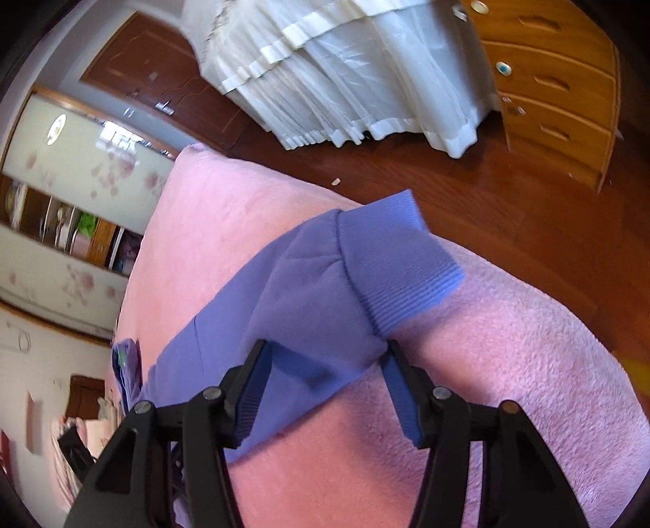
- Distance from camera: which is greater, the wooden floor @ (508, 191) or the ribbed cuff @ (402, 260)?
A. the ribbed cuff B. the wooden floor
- B.
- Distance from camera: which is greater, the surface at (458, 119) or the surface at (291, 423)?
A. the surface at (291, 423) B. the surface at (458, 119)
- B.
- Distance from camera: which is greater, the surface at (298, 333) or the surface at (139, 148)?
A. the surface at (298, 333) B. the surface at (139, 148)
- B.
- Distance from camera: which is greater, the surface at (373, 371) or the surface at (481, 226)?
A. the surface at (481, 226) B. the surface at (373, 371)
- A.
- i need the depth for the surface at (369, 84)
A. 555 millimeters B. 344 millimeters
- A.
